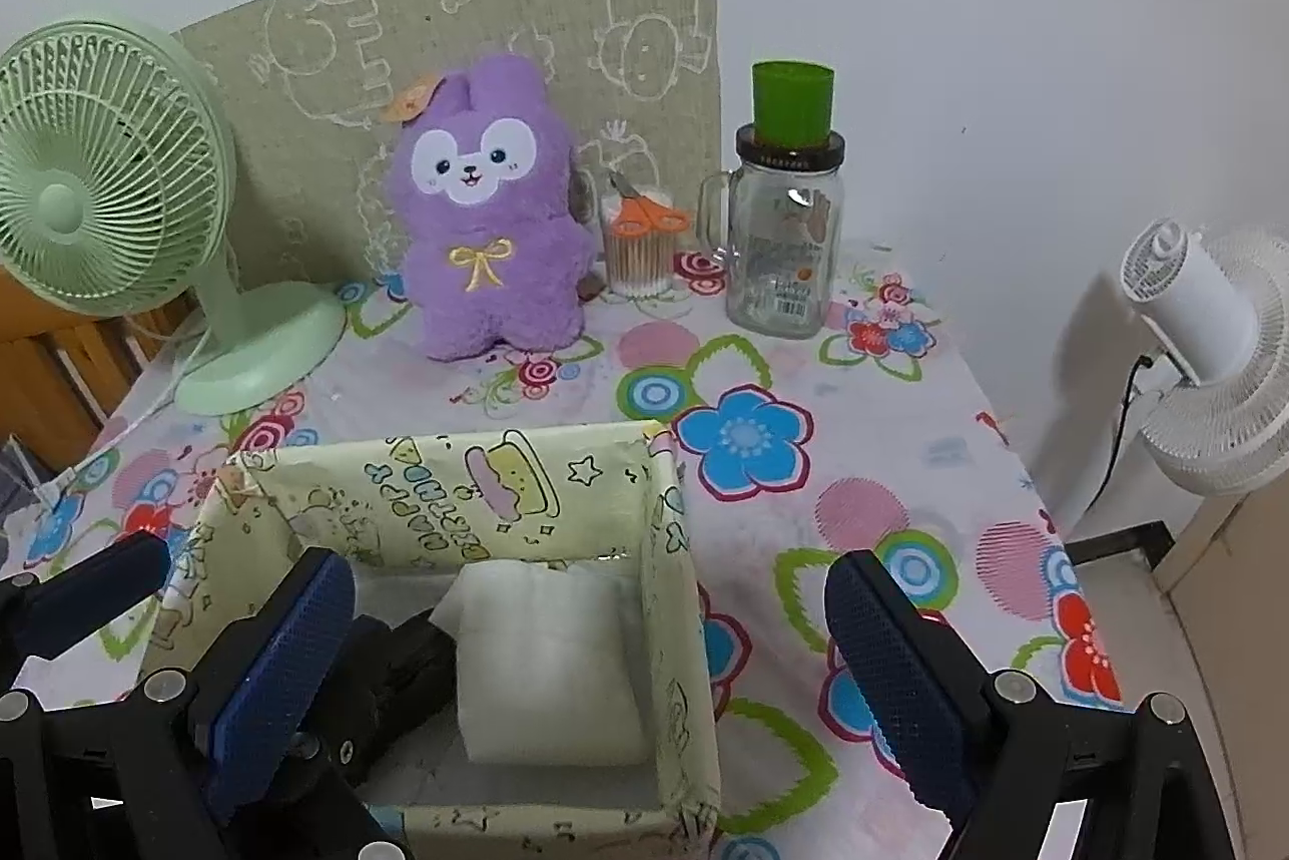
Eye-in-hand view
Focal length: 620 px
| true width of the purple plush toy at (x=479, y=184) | 11.6cm |
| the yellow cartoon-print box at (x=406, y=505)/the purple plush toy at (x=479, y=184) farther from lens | the purple plush toy |
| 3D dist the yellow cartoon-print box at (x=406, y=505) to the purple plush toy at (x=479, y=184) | 23.6cm |
